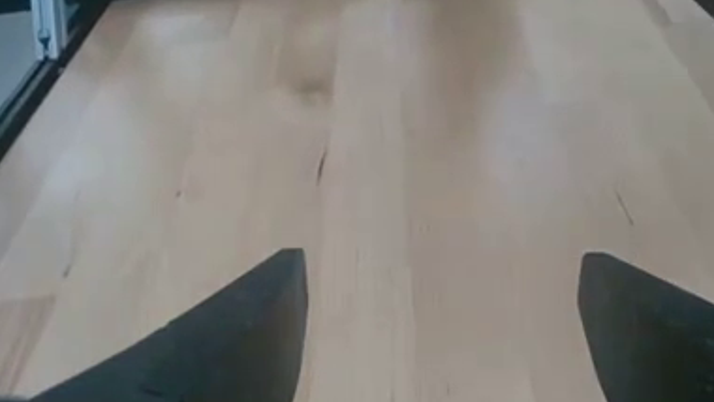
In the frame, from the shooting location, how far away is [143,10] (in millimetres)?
573

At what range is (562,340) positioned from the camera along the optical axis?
10.22 inches

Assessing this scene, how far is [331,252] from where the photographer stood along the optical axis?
0.319m

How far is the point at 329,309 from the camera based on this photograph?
293 mm

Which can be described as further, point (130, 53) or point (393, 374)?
point (130, 53)

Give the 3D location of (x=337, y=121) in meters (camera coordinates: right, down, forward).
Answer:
(-0.013, -0.053, 0.403)

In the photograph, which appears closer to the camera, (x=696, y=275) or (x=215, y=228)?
(x=696, y=275)

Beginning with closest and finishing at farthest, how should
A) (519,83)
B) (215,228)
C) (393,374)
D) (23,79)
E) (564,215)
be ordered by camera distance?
(393,374)
(564,215)
(215,228)
(519,83)
(23,79)

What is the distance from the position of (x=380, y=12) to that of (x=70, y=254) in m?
0.302

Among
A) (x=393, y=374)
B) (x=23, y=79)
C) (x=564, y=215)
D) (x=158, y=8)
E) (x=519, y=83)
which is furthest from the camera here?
(x=158, y=8)

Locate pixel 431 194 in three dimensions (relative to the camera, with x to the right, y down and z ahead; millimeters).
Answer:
(42, -4, 339)

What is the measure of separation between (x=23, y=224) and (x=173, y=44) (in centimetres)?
21.0

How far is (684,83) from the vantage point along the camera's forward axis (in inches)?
14.67

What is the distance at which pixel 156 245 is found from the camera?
0.344 metres

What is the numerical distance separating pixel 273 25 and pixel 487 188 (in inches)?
10.59

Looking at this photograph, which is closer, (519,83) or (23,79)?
(519,83)

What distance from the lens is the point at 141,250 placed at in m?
0.343

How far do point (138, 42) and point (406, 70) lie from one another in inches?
9.74

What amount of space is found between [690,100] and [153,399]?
0.385 meters

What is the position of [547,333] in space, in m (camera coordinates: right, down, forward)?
(0.084, 0.058, 0.264)

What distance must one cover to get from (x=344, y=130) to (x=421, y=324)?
158 mm

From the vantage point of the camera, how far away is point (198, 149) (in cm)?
40.4

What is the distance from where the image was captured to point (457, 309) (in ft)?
0.922
